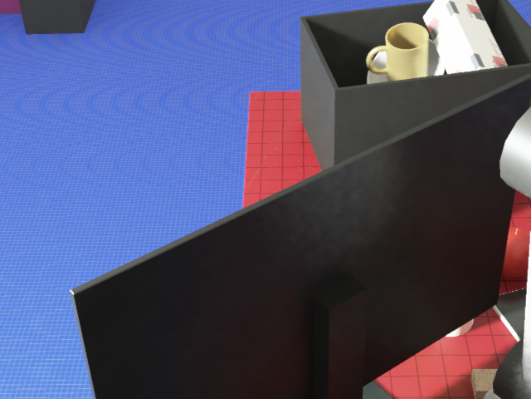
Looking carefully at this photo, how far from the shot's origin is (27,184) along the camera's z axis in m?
3.242

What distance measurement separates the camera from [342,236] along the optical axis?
1033mm

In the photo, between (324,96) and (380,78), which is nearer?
(324,96)

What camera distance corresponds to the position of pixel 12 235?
303.1 cm

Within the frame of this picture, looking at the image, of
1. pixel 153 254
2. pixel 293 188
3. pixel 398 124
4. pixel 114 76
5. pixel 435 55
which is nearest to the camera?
pixel 153 254

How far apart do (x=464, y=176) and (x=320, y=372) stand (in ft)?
0.934

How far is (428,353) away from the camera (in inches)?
53.52

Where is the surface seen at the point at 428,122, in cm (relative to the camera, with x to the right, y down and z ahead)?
(17.7, -8.3, 103.3)

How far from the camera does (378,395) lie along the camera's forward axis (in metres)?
1.290

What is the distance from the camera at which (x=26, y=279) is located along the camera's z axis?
9.402 feet

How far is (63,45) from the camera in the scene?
401.1 cm

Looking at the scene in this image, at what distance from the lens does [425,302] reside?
1.207 metres

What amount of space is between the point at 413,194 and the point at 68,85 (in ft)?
9.426

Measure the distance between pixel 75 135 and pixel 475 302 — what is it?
2.422 meters

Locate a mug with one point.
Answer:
(403, 58)

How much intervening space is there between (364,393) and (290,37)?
2863 mm

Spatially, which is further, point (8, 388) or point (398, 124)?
point (8, 388)

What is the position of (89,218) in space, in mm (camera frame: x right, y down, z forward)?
(-571, 60, 3089)
